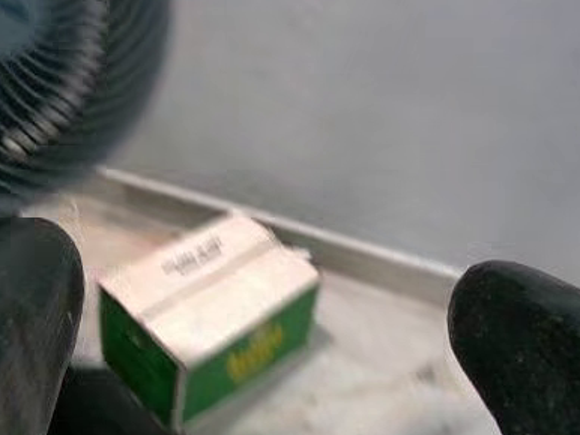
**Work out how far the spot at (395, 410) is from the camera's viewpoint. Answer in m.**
Around 0.97 metres

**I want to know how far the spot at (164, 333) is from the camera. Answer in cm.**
Around 80 centimetres

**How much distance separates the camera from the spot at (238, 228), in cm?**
Around 98 centimetres

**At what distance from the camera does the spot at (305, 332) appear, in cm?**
Around 100 centimetres

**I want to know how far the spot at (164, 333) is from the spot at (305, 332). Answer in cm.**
Around 28 centimetres

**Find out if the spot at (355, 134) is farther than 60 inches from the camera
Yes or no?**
No

